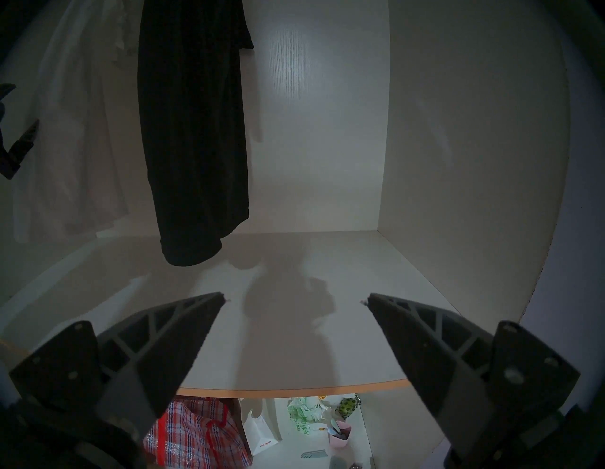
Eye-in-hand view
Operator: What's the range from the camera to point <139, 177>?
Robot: About 659 mm.
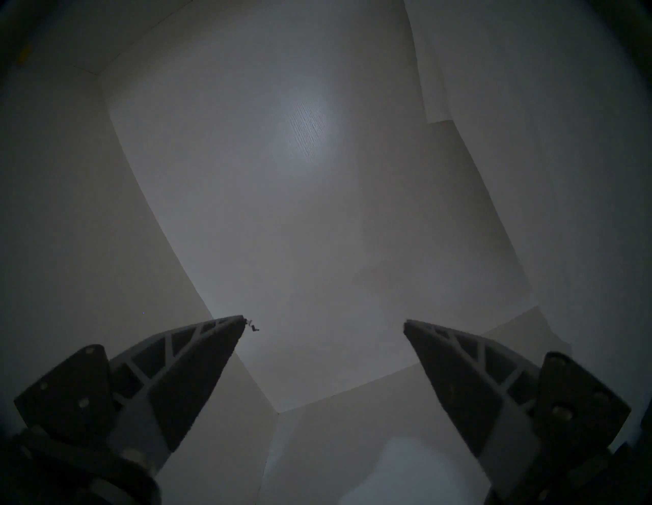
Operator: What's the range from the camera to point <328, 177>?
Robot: About 476 mm.
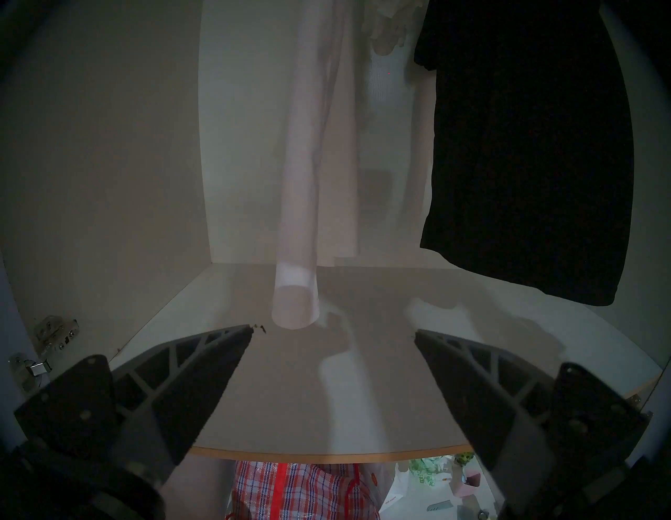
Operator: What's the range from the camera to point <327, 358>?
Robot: About 400 mm.
